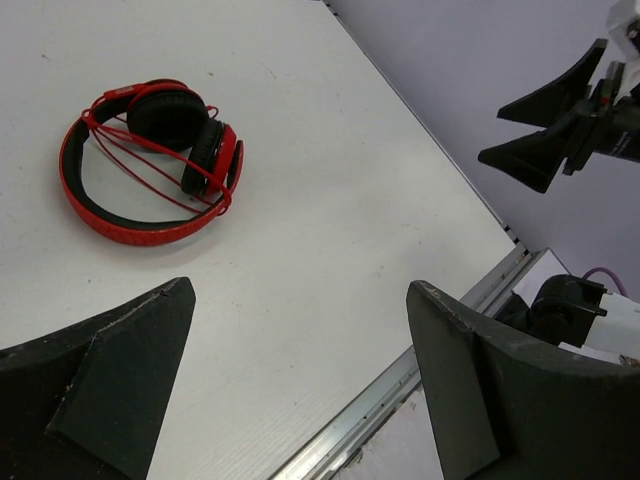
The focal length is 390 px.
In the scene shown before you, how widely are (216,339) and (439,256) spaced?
381mm

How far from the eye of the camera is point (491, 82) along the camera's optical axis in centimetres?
74.3

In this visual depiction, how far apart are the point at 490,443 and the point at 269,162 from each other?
0.500 metres

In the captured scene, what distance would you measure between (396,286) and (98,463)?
19.40 inches

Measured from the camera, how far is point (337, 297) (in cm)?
49.3

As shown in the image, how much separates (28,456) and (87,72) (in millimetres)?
530

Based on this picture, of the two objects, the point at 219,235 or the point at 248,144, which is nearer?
the point at 219,235

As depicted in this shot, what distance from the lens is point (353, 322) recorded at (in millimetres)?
487

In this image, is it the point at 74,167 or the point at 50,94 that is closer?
the point at 74,167

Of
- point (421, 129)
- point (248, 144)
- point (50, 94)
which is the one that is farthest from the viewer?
point (421, 129)

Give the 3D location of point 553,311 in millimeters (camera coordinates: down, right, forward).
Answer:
(86, 306, 493)

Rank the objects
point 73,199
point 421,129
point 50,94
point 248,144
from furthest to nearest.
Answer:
point 421,129
point 248,144
point 50,94
point 73,199

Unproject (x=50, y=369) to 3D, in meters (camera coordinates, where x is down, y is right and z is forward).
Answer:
(0.022, -0.046, 0.069)

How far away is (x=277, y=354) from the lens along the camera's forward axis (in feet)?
1.384

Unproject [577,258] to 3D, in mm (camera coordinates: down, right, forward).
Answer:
(28, 513, 752)

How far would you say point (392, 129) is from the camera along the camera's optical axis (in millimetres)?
727

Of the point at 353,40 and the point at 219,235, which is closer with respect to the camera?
the point at 219,235

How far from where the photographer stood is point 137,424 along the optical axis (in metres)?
0.102

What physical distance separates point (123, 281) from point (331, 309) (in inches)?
9.23

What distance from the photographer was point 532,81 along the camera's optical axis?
697 millimetres

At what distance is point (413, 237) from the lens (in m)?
0.614

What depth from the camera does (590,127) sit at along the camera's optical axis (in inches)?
13.64

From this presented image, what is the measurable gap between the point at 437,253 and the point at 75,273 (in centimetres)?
49.2
